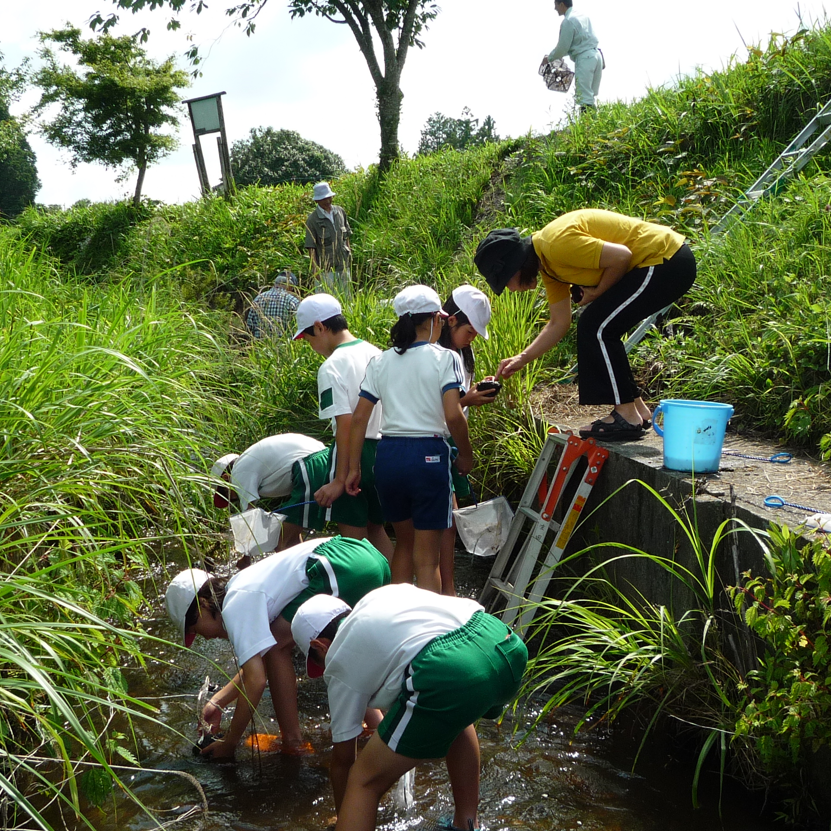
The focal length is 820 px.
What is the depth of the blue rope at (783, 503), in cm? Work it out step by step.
Edge pixels: (763, 503), (823, 511)
Actual size ≈ 21.5 cm
Size in pixels = √((823 - 763)² + (511 - 503)²) = 61 px
Distance = focal length · actual size / size in pixels = 820 · 21.5 / 61 = 289.0 cm
